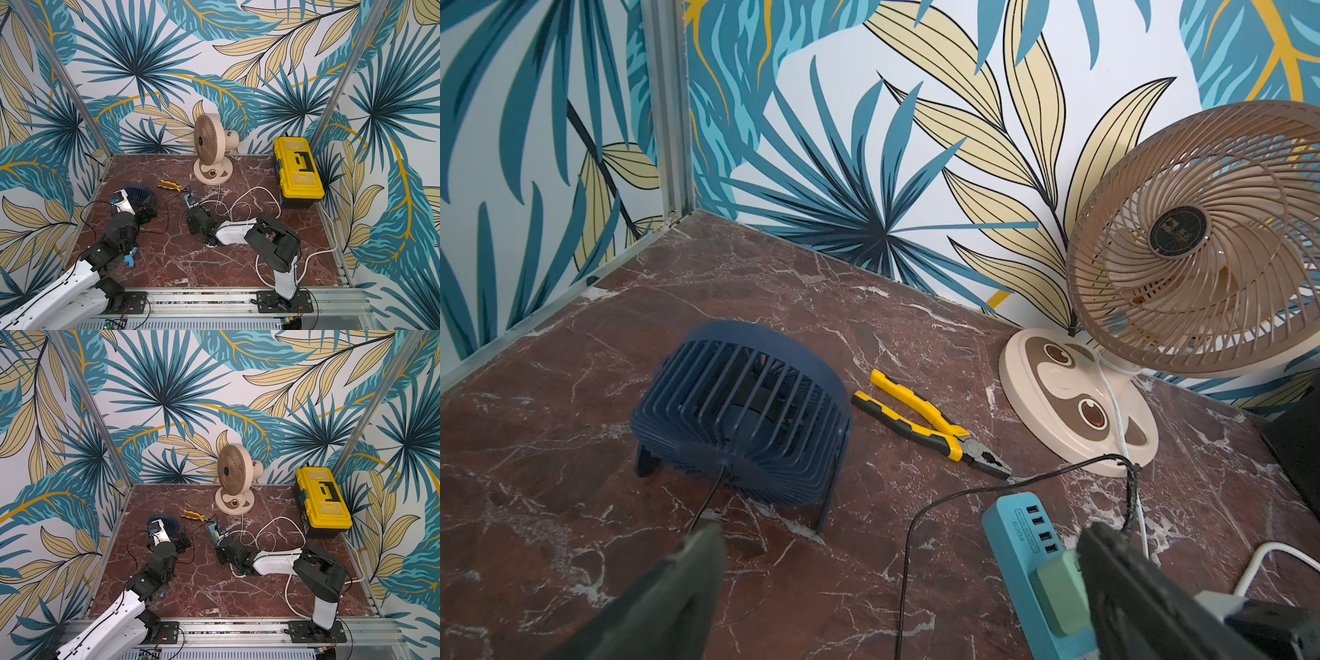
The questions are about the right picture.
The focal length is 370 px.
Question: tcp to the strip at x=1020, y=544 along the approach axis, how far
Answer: 13.8 centimetres.

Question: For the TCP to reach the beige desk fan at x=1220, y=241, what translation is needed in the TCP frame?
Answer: 28.2 centimetres right, then 0.5 centimetres up, then 26.0 centimetres forward.

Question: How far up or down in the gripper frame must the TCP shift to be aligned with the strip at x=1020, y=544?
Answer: 20.3 centimetres down.

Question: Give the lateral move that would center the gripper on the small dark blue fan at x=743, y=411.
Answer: 8.5 centimetres left.

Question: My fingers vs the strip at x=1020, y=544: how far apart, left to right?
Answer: 10.0 centimetres right.

